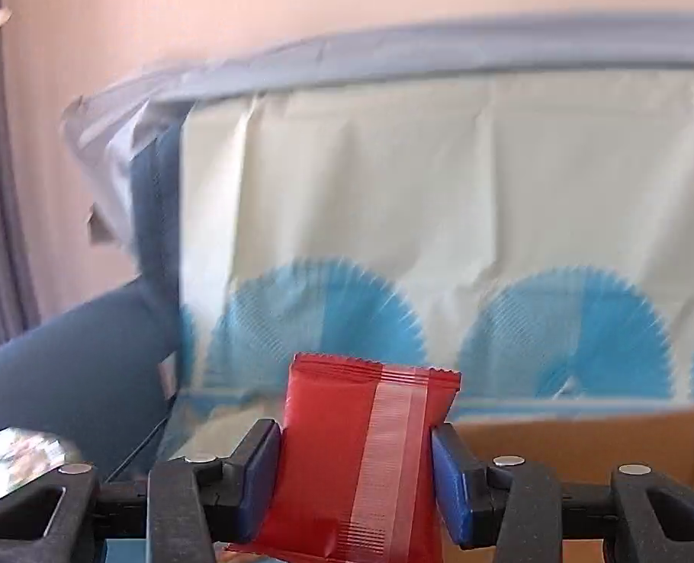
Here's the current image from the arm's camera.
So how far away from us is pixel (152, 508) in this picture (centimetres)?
About 7.6 cm
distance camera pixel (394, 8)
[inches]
About 31.3 in
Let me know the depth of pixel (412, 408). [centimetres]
About 13.1 cm
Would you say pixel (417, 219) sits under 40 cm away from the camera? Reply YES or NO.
NO
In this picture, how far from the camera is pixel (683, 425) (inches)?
About 15.5 in
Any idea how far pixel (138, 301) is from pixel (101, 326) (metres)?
About 0.098 m
